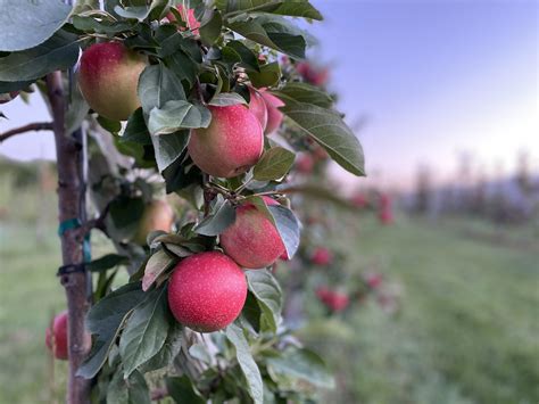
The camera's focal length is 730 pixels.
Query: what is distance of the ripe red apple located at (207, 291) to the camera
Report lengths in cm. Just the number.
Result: 65.4
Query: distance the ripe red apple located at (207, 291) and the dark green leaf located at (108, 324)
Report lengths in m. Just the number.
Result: 0.122
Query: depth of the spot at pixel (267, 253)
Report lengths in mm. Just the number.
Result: 686
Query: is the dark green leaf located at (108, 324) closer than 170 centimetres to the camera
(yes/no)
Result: Yes
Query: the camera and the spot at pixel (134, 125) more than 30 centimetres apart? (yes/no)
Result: Yes
